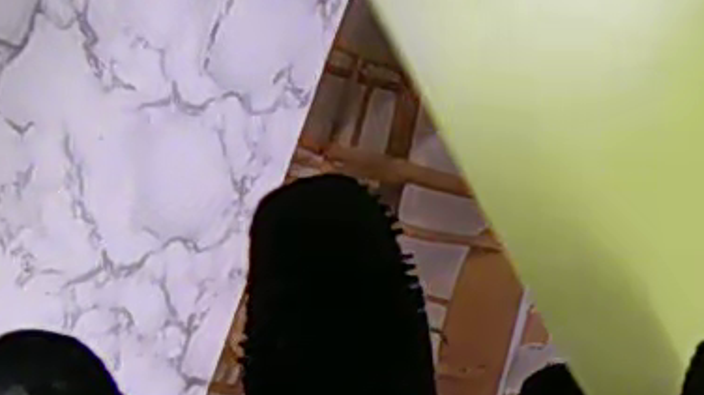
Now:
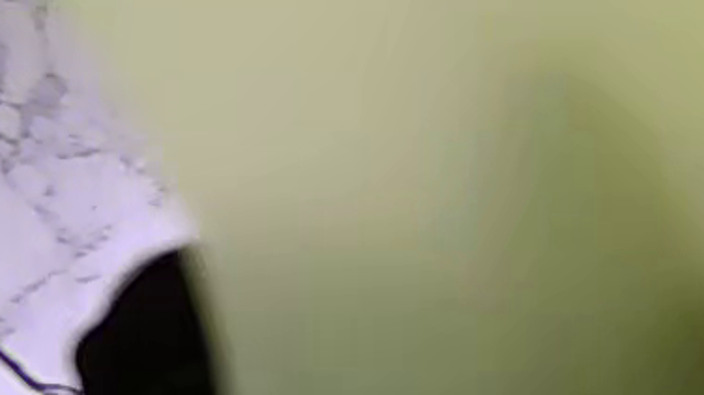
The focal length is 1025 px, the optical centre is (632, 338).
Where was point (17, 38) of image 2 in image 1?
out of view
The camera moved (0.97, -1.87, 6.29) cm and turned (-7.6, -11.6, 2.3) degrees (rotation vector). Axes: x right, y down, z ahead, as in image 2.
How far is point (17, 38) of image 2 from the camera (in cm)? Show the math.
Match in image 1: out of view, so can't triangulate
Depth ≈ 24.5 cm
